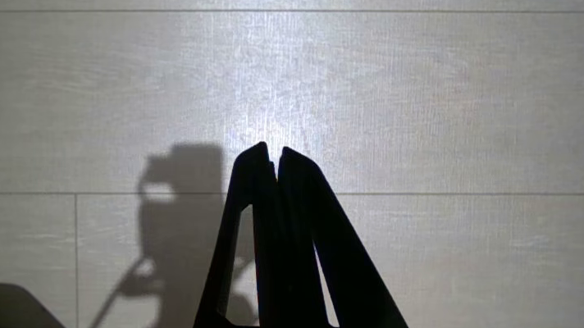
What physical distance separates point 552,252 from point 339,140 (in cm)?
26.4

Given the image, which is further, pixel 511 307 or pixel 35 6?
pixel 511 307

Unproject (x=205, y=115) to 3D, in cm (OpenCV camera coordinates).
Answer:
(-9.3, -5.2, 56.2)

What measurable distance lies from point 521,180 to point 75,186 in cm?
48.0

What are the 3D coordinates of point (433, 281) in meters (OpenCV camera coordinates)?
(0.152, 0.128, 0.592)

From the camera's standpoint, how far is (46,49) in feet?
1.774

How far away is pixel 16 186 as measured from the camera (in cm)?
54.1

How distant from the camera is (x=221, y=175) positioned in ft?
1.862

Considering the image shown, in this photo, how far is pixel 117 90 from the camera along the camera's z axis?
1.807 feet

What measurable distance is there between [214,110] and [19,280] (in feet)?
0.921

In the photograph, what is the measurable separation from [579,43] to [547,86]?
56 mm

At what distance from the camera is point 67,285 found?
549 millimetres

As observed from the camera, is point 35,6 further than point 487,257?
No

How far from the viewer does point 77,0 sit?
0.543 meters

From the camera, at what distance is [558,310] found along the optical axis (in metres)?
0.607

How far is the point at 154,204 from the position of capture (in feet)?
1.831

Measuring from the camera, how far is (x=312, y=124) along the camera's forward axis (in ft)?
1.884

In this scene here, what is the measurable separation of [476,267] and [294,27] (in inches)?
12.84

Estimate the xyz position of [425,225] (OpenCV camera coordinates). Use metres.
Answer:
(0.142, 0.067, 0.590)

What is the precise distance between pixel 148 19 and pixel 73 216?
8.85 inches
